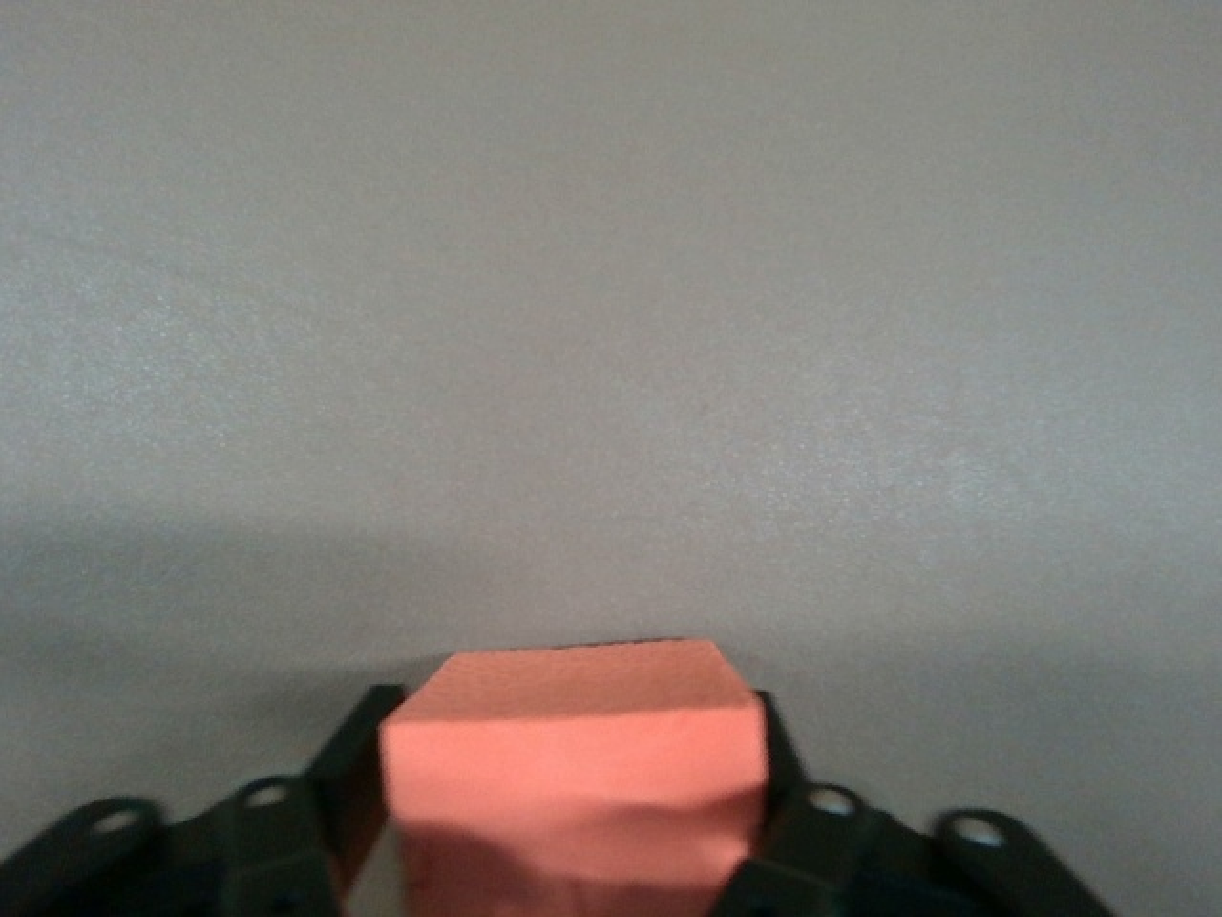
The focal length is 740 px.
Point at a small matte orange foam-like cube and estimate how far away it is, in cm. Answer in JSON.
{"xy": [575, 782], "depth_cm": 11.4}
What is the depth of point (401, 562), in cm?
16.6
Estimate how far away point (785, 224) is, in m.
0.182
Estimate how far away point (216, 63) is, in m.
0.171
